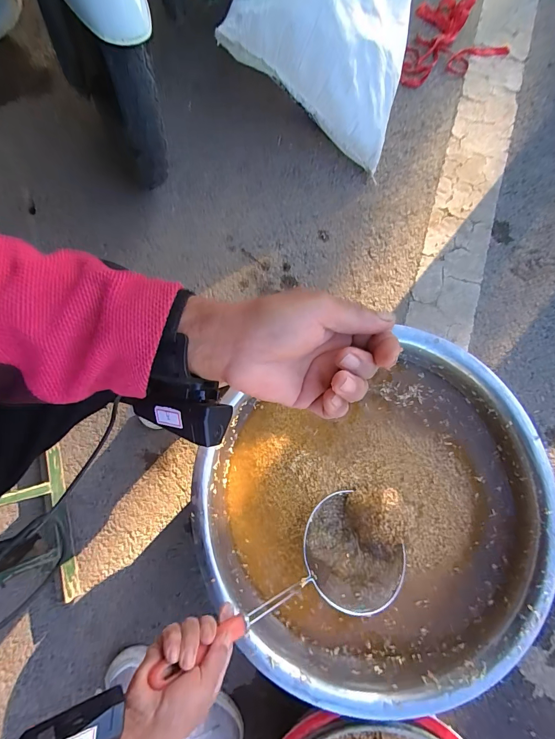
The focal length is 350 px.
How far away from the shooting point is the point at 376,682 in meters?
0.52

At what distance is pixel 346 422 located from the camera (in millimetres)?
630

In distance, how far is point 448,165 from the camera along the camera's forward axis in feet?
2.61

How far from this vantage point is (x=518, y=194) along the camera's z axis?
0.79m

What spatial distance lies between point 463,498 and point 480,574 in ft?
0.38

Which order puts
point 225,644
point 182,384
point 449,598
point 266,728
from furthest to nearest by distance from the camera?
point 266,728, point 449,598, point 225,644, point 182,384

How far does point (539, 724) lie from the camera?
0.62 meters

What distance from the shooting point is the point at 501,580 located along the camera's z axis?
55.6 cm

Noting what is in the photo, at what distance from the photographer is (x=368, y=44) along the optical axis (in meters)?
0.67

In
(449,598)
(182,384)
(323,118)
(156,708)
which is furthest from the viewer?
(323,118)

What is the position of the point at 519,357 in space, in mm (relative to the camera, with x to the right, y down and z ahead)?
(515, -25, 731)

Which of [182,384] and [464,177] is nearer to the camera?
[182,384]

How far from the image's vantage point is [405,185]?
0.79m

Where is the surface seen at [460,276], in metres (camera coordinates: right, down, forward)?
(0.411, -0.209, 0.764)

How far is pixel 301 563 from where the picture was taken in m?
0.59

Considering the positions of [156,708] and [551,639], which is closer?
[156,708]

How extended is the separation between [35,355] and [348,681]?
61.1 centimetres

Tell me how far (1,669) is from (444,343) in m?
0.96

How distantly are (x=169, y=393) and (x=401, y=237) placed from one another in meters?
0.71

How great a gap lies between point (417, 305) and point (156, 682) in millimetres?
734

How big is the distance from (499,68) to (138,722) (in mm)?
1366

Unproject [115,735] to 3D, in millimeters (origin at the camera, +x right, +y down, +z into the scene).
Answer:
(-133, 302, 299)

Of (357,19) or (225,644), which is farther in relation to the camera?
(357,19)
